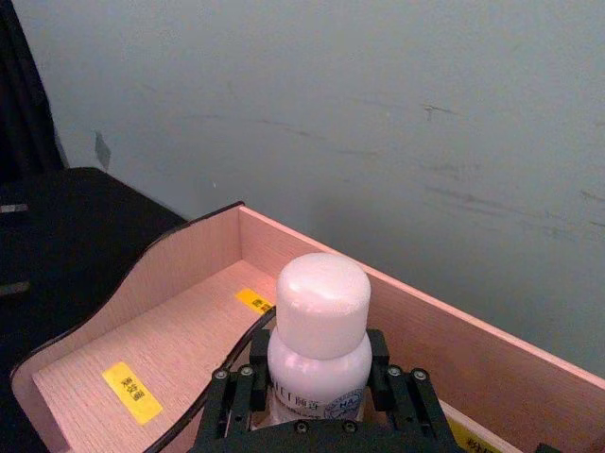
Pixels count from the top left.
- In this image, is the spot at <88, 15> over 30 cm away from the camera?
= yes
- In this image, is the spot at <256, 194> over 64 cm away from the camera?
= no
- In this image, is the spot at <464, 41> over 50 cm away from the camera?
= no
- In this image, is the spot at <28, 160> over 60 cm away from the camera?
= yes
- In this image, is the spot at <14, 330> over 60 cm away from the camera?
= no
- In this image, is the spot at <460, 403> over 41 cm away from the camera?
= no
